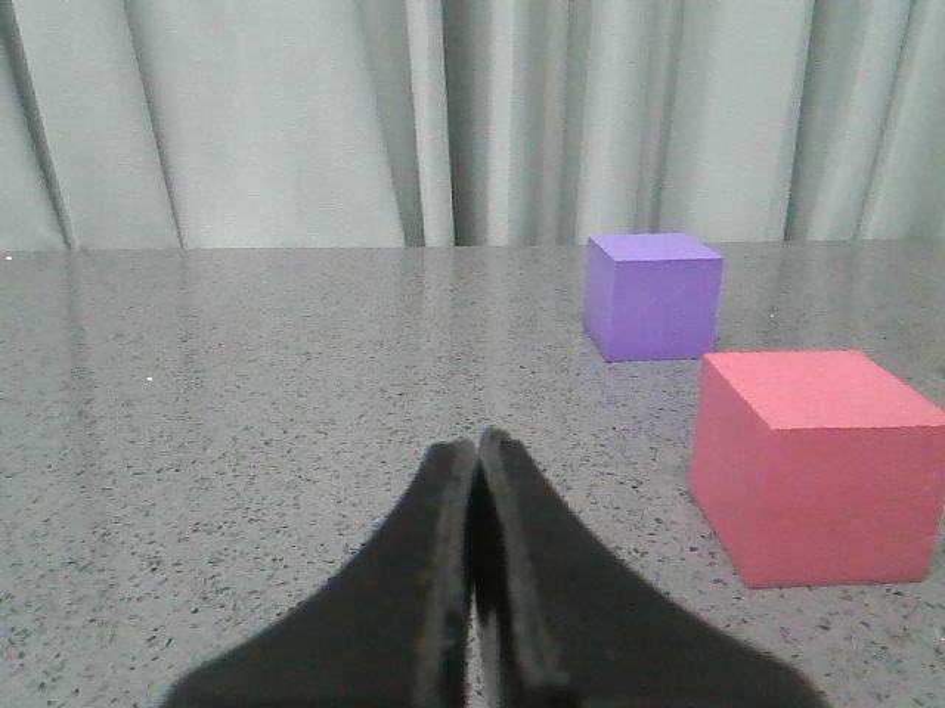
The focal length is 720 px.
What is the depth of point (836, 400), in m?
0.23
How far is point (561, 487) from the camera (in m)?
0.29
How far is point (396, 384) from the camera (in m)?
0.38
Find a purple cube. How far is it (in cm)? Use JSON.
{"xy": [654, 283], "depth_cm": 39.5}
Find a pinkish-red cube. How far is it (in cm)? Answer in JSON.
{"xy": [818, 478], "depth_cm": 22.5}
